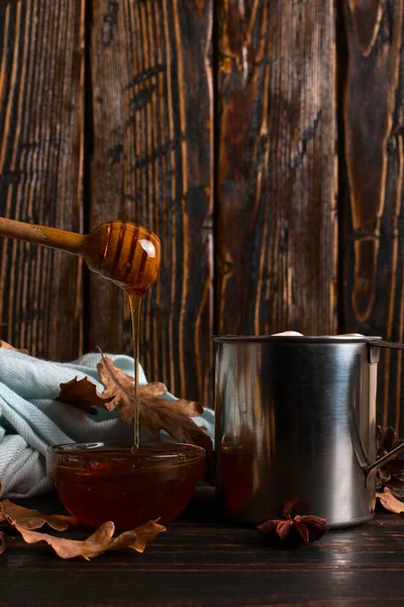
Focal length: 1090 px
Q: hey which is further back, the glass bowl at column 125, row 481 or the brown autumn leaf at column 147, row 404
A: brown autumn leaf
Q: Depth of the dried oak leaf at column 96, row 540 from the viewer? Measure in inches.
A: 20.0
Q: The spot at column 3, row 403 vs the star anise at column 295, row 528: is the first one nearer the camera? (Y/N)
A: N
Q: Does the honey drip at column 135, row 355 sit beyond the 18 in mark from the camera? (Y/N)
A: Y
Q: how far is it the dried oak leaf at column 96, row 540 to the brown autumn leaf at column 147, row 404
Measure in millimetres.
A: 147
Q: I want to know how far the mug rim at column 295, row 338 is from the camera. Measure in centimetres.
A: 54.7
